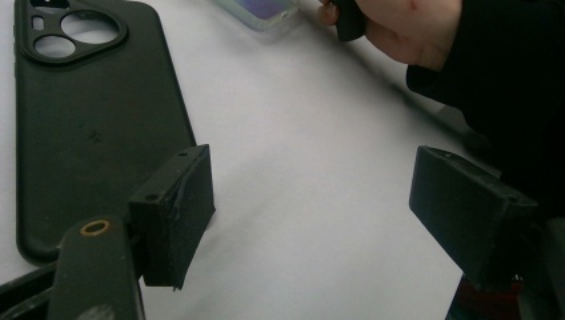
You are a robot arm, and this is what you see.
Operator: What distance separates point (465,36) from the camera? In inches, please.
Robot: 8.1 in.
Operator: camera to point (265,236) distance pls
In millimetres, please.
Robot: 156 mm.
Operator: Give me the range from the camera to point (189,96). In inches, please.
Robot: 7.3 in.
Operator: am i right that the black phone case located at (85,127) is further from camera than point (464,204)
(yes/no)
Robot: Yes.
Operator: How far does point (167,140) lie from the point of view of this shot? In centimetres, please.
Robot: 15.1 cm.
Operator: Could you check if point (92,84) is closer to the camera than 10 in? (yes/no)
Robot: Yes.
